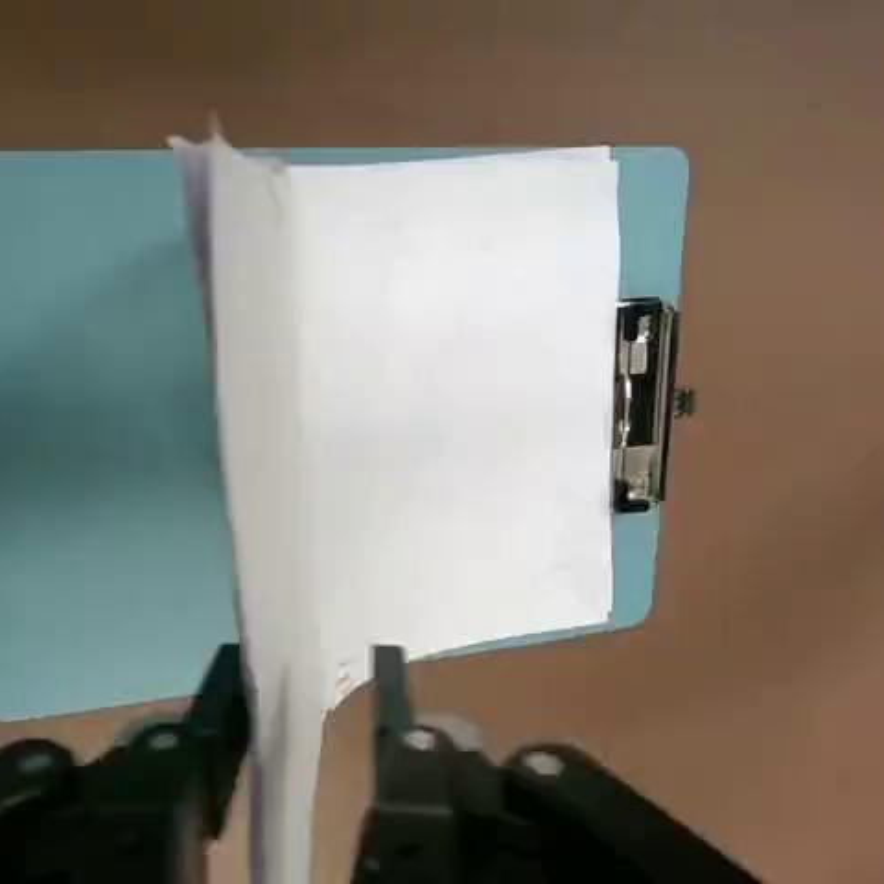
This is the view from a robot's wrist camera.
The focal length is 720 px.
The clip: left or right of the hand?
The side of the gripper that the clip is on is the right.
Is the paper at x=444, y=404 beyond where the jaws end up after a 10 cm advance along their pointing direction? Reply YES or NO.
YES
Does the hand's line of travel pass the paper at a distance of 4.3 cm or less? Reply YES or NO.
NO
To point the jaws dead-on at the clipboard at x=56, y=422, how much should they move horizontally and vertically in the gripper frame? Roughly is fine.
The in-plane displacement from the gripper axis to the clipboard at x=56, y=422 amounts to 11 cm left and 5 cm up.
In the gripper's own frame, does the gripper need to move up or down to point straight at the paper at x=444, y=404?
In the gripper's own frame, pointing straight at the paper at x=444, y=404 requires the gripper to move up.
